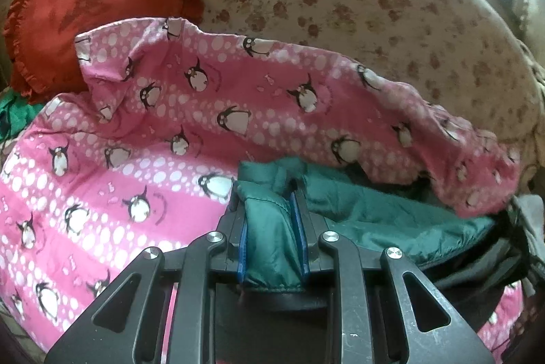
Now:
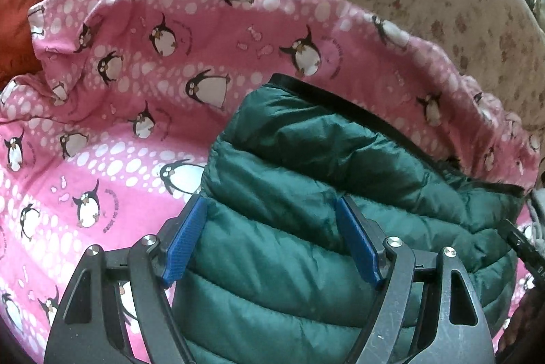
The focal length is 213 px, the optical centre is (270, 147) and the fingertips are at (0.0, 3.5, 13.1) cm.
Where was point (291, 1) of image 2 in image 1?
[297, 54]
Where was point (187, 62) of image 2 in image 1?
[217, 98]
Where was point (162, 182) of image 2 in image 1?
[201, 188]
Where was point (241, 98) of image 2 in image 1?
[259, 128]
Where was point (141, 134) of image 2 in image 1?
[178, 152]
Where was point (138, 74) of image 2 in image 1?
[174, 103]
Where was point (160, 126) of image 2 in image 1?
[194, 146]
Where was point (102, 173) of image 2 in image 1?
[148, 181]
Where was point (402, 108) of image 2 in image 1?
[379, 135]
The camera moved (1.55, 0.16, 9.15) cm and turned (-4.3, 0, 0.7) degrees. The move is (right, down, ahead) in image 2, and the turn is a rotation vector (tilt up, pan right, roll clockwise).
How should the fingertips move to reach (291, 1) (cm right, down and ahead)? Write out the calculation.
In image 1: (297, 54)
Lens distortion: too large to triangulate
Depth ≈ 20.3 cm
Right of the camera ≈ 2.5 cm
Down from the camera ≈ -17.0 cm
From the fingertips = (right, down, depth) - fingertips = (2.5, -17.0, 20.3) - (0.0, 3.5, 13.1) = (2.5, -20.5, 7.2) cm
Would the fingertips close on that exact spot? no
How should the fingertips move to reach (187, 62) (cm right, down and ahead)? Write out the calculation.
In image 1: (217, 98)
Lens distortion: too large to triangulate
Depth ≈ 23.1 cm
Right of the camera ≈ -10.2 cm
Down from the camera ≈ -10.5 cm
From the fingertips = (right, down, depth) - fingertips = (-10.2, -10.5, 23.1) - (0.0, 3.5, 13.1) = (-10.2, -14.0, 10.0) cm
Would the fingertips close on that exact spot? no
